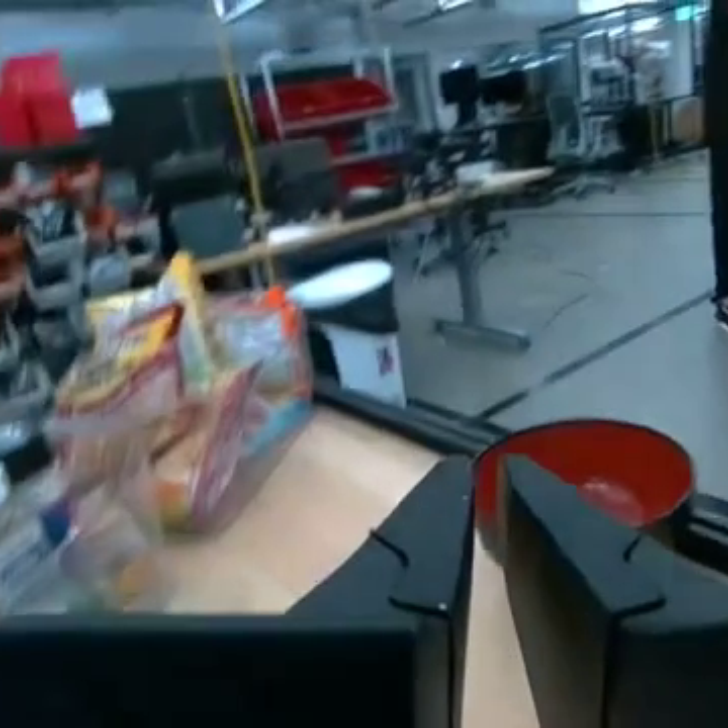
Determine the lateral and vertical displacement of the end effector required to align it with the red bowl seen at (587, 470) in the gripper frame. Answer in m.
0.086 to the right, then 0.132 down
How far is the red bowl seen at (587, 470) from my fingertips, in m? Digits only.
0.284
